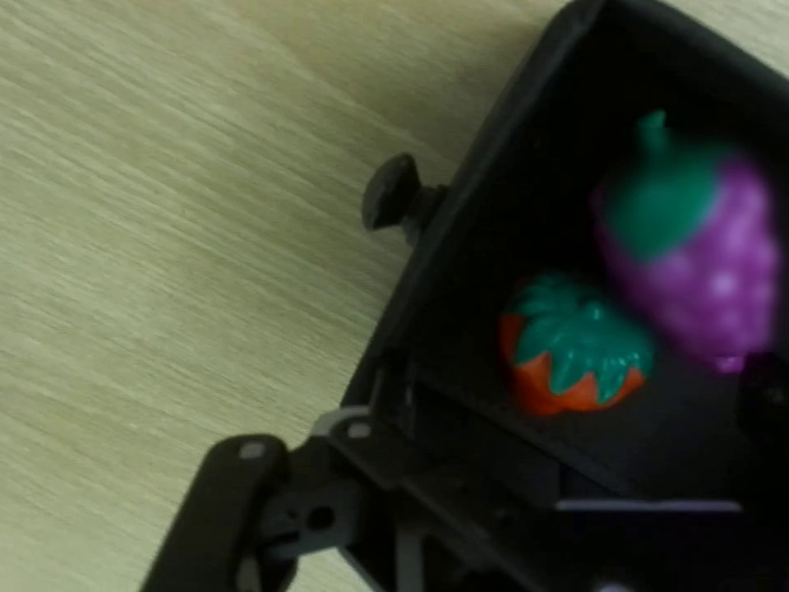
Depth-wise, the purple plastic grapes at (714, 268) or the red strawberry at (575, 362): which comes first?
the purple plastic grapes
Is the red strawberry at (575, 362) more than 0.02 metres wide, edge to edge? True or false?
true
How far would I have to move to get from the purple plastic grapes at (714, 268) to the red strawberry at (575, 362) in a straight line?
0.045 metres
